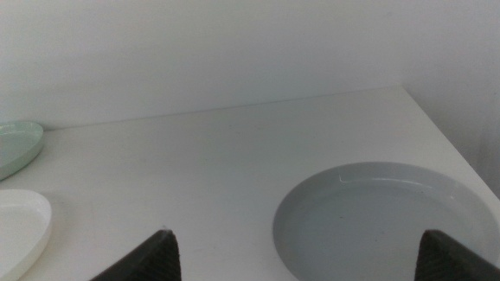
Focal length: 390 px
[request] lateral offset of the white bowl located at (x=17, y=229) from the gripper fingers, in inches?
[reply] 10.9 inches left
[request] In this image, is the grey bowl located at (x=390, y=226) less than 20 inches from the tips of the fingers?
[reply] yep
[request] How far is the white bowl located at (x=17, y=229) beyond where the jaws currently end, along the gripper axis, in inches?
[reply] 10.0 inches
